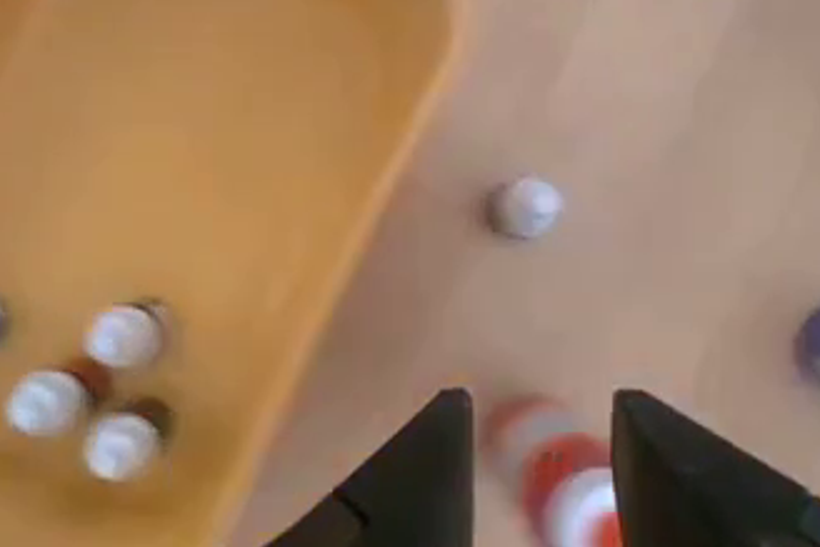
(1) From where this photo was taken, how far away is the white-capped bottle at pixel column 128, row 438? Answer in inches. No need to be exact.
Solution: 9in
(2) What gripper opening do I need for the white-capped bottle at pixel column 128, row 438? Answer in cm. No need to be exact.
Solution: 2cm
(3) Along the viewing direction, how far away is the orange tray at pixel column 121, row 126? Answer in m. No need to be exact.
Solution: 0.26m
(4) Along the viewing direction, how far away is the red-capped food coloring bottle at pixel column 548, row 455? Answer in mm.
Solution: 225mm
